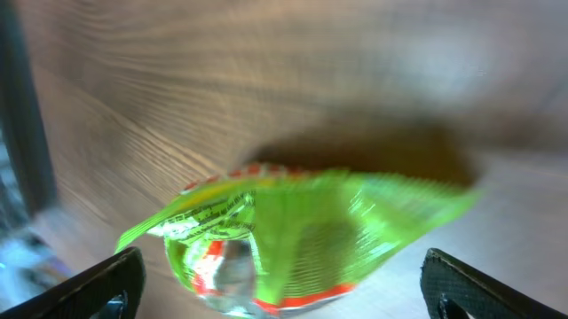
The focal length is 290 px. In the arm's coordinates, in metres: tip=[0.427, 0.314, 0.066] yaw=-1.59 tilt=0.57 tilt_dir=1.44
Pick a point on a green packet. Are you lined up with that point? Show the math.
Green packet: pixel (320, 224)
Spot straight below the gripper: (344, 195)
Offset right in the image ≈ -0.007 m
Offset up in the image ≈ -0.013 m
Image right, in the arm's axes = (cos(yaw), sin(yaw)) = (cos(-1.59), sin(-1.59)) = (-0.019, -1.000)
Image up, in the arm's axes = (-sin(yaw), cos(yaw)) = (1.000, -0.019)
Move = offset right × image right + offset up × image up = -0.007 × (-0.019, -1.000) + (-0.013) × (1.000, -0.019) = (-0.013, 0.007) m
Target = tip + move = (0.427, 0.314) + (-0.013, 0.007) = (0.414, 0.321) m
Distance to move = √((-0.013)² + 0.007²) = 0.015 m
Lined up (within 0.02 m)? 0.015 < 0.02, so yes
